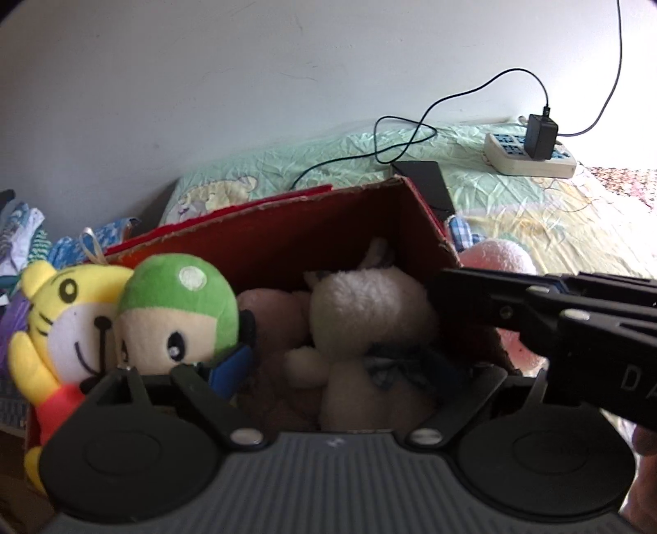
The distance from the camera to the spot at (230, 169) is 0.487 metres.
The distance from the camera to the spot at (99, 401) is 0.061 metres.
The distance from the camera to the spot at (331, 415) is 0.145 metres.
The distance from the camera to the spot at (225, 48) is 0.359 metres.
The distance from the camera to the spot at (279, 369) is 0.167 metres.
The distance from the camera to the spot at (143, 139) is 0.438 metres.
